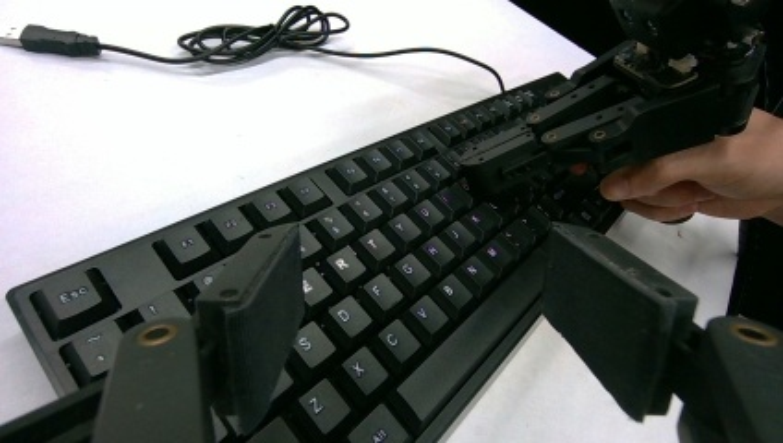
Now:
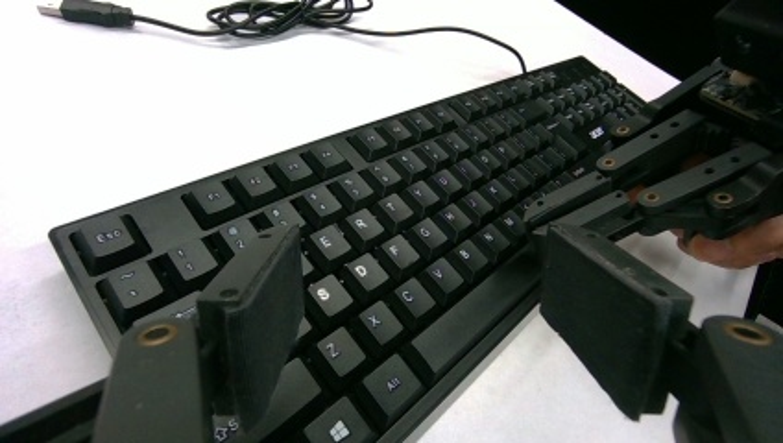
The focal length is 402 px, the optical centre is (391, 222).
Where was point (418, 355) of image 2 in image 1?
[404, 403]
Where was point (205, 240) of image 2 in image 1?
[179, 292]
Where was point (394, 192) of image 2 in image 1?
[375, 228]
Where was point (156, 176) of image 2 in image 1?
[125, 218]
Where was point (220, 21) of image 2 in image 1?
[192, 47]
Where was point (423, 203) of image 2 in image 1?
[405, 238]
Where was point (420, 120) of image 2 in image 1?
[399, 148]
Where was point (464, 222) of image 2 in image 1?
[447, 255]
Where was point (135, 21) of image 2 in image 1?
[102, 50]
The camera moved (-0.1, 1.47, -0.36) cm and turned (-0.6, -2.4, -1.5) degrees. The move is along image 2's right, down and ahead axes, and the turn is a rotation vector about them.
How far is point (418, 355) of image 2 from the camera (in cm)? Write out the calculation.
In image 1: (404, 403)
Lens distortion: small
Without the rotation = (404, 403) rotated by (0.6, 2.4, 1.5) degrees = (416, 399)
Shift in y = 399 - 355 = 44 px
Pixels from centre = 399 - 222 = 177 px
Depth = (focal length · move down - pixels from centre · move ahead) / shift = (402 · 1.47 - 177 · (-0.36)) / 44 = (590.94 - (-63.72)) / 44 = 654.66 / 44 = 14.9 cm
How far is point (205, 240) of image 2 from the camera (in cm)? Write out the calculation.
In image 1: (179, 292)
Lens distortion: small
Without the rotation = (179, 292) rotated by (0.6, 2.4, 1.5) degrees = (199, 281)
Shift in y = 281 - 240 = 41 px
Pixels from centre = 281 - 222 = 59 px
Depth = (focal length · move down - pixels from centre · move ahead) / shift = (402 · 1.47 - 59 · (-0.36)) / 41 = (590.94 - (-21.24)) / 41 = 612.18 / 41 = 14.9 cm
